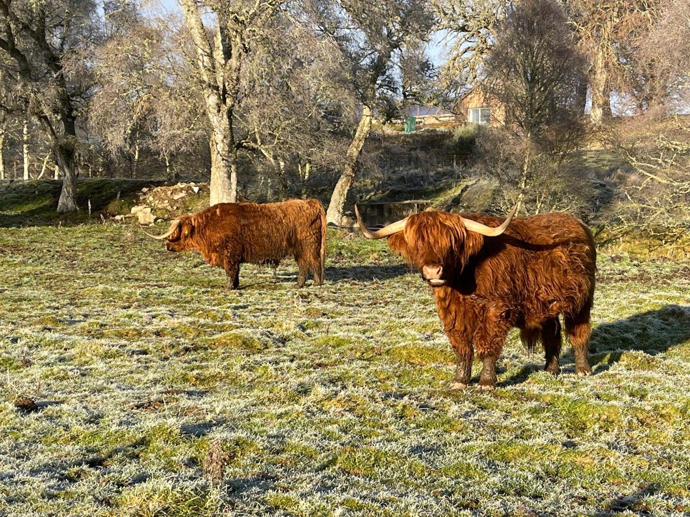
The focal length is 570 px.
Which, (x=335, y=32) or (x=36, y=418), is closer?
(x=36, y=418)

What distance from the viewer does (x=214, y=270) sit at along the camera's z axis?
13.9m

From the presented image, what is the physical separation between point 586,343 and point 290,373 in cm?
345

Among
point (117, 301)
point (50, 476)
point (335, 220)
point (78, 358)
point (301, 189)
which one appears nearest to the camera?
point (50, 476)

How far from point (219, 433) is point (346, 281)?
28.2ft

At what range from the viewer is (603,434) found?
194 inches

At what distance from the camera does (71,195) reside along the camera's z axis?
2242 centimetres

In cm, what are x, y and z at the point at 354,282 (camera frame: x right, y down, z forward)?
(22, 54, 1291)

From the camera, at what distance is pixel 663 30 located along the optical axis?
14.5m

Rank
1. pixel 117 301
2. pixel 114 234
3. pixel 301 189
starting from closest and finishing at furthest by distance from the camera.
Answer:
pixel 117 301 < pixel 114 234 < pixel 301 189

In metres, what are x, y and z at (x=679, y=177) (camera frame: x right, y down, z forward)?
(9.74, -2.35, 16.56)

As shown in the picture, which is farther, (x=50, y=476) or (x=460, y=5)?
(x=460, y=5)

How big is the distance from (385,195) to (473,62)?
986 cm

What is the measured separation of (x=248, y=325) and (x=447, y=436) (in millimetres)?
4557

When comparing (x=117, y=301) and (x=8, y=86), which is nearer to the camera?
(x=117, y=301)

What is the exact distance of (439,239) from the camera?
5.49 m

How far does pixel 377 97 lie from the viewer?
21.2 meters

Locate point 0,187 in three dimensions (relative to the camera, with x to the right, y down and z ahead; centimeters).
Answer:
(-1567, -322, 2589)

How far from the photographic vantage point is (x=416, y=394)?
5.86 m

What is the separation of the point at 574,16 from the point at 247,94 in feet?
66.4

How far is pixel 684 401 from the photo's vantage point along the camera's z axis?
18.7 feet

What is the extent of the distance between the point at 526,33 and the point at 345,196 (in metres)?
8.66

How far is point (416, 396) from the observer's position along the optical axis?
5.77m
